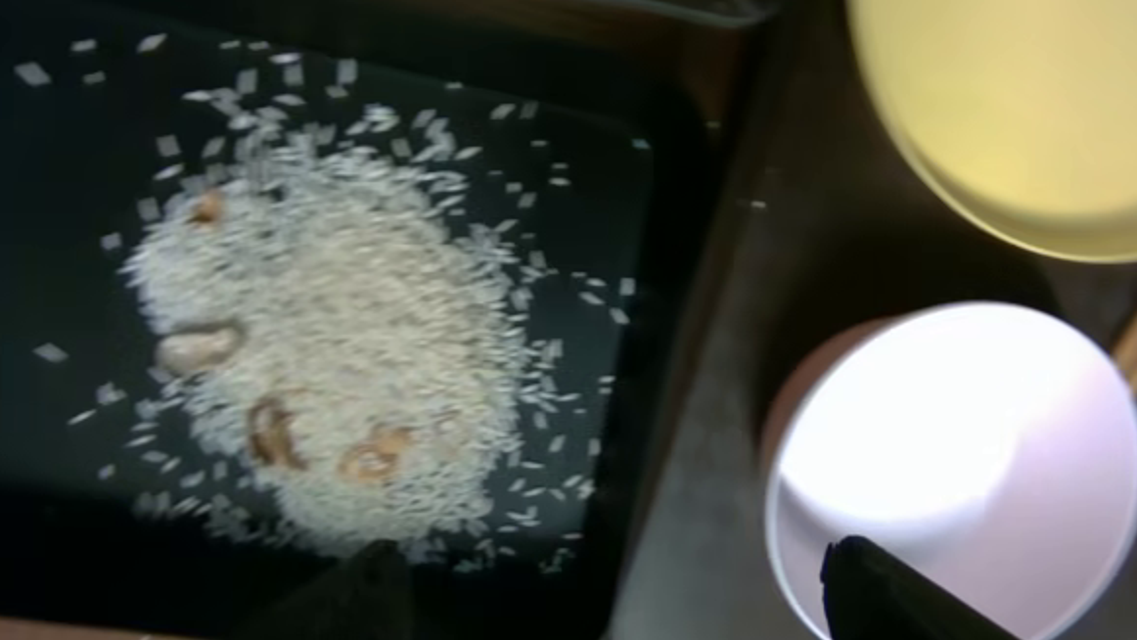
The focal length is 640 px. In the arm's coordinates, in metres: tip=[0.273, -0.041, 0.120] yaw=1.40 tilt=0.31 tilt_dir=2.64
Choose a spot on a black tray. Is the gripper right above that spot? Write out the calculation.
Black tray: pixel (92, 568)
Going straight down, the gripper lands at: (574, 384)
Gap right in the image: about -0.155 m
Gap up in the image: about -0.056 m
Image right, in the arm's axes = (cos(yaw), sin(yaw)) = (cos(1.40), sin(1.40)) = (0.170, 0.985)
Image up, in the arm's axes = (-sin(yaw), cos(yaw)) = (-0.985, 0.170)
Move = gap right * image right + gap up * image up = -0.155 * (0.170, 0.985) + (-0.056) * (-0.985, 0.170) = (0.029, -0.162) m
New position = tip + move = (0.273, -0.041) + (0.029, -0.162) = (0.302, -0.203) m
Distance to move = sqrt(0.029^2 + (-0.162)^2) = 0.165 m
Lined up (within 0.02 m)? 0.165 >= 0.02, so no
